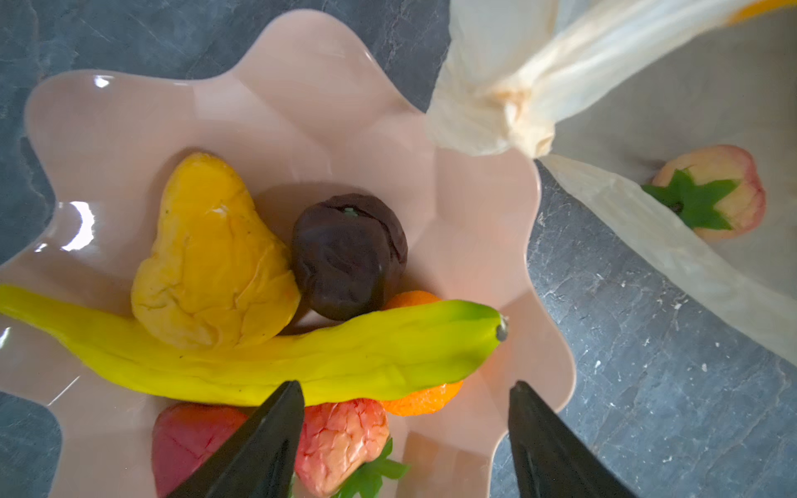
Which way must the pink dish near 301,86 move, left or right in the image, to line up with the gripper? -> right
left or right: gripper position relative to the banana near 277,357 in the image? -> right
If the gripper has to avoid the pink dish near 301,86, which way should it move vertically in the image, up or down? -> down
